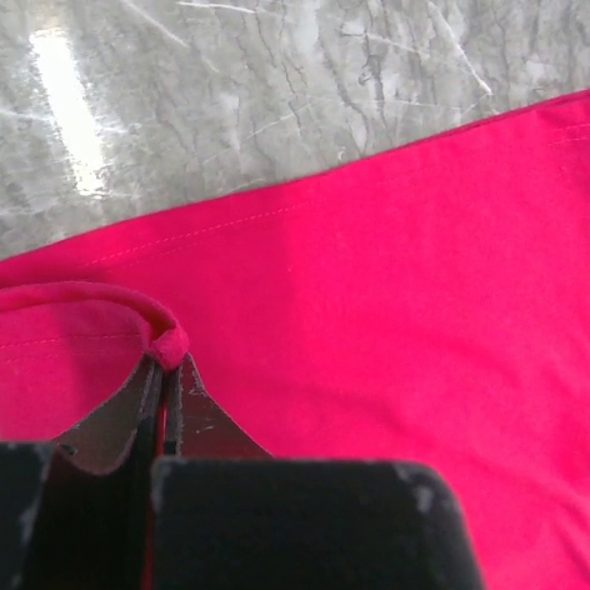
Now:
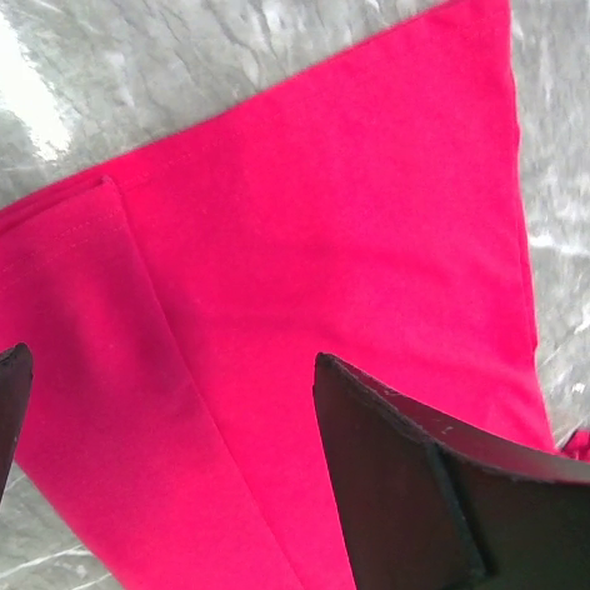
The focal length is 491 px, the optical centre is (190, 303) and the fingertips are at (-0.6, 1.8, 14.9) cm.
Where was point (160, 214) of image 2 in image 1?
[245, 265]
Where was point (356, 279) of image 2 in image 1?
[428, 365]
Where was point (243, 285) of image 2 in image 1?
[312, 352]
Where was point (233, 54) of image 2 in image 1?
[344, 116]
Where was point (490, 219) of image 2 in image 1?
[569, 323]
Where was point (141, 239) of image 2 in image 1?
[220, 288]
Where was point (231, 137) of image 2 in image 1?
[329, 198]
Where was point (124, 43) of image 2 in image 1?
[242, 87]
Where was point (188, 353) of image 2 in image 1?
[243, 416]
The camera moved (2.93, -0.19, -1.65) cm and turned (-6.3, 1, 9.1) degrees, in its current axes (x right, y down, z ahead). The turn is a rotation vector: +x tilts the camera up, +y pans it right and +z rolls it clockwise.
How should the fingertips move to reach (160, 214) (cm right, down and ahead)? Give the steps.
Same point in image 1: (245, 265)
Lens distortion: small
With the camera's turn undone = (245, 265) rotated by (6.3, -1, -9.1) degrees = (226, 203)
Disparity in x = 226 - 160 = 66 px
Pixels from centre = 226 - 190 = 36 px
Depth = (focal length · move right - pixels from centre · move ahead) / disparity = (491 · 2.93 - 36 · (-1.65)) / 66 = (1438.63 - (-59.4)) / 66 = 1498.03 / 66 = 22.7 cm
Right of the camera = (x - centre x) · depth / focal length = (160 - 190) · 22.7 / 491 = -1.4 cm
Down from the camera = (y - centre y) · depth / focal length = (214 - 303) · 22.7 / 491 = -4.1 cm
Offset = (right, down, depth) - fingertips = (-1.4, -4.1, 22.7) - (-0.6, 1.8, 14.9) = (-0.8, -5.9, 7.8) cm
Between the fingers? no
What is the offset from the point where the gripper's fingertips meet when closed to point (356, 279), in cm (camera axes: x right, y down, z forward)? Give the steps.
Same point in image 1: (428, 365)
Lens distortion: small
With the camera's turn undone = (428, 365) rotated by (6.3, -1, -9.1) degrees = (419, 273)
Disparity in x = 419 - 356 = 63 px
Pixels from centre = 419 - 190 = 229 px
Depth = (focal length · move right - pixels from centre · move ahead) / disparity = (491 · 2.93 - 229 · (-1.65)) / 63 = (1438.63 - (-377.85)) / 63 = 1816.48 / 63 = 28.8 cm
Right of the camera = (x - centre x) · depth / focal length = (356 - 190) · 28.8 / 491 = 9.7 cm
Down from the camera = (y - centre y) · depth / focal length = (279 - 303) · 28.8 / 491 = -1.4 cm
Offset = (right, down, depth) - fingertips = (9.7, -1.4, 28.8) - (-0.6, 1.8, 14.9) = (10.3, -3.2, 13.9) cm
Between the fingers? no
